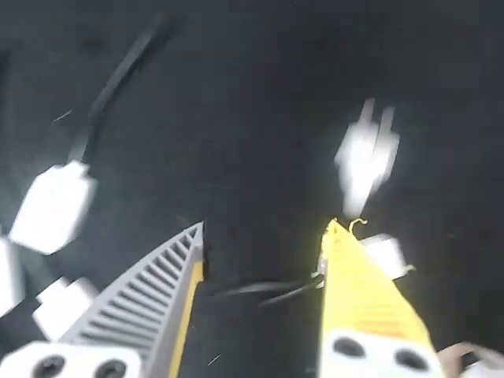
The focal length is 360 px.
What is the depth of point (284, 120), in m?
0.26
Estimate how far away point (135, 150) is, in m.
0.26
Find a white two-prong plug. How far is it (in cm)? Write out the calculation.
Location: (363, 157)
Opposite edges: (342, 210), (388, 107)
Apparent span = sqrt((388 - 342)^2 + (210 - 107)^2) = 113 px
True span: about 8.4 cm
Distance from the camera = focal length * true span / apparent span = 360 * 8.4 / 113 = 26.8 cm
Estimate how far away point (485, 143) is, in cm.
27.4
